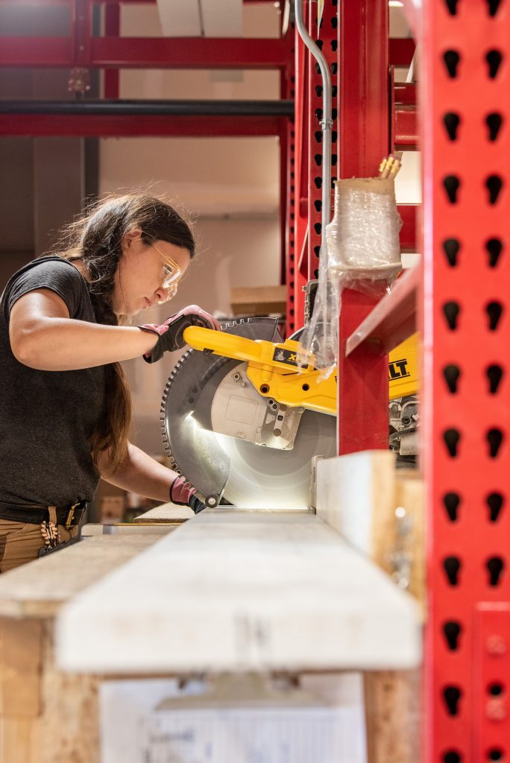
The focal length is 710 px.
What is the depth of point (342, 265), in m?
1.335
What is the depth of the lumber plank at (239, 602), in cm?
59.3
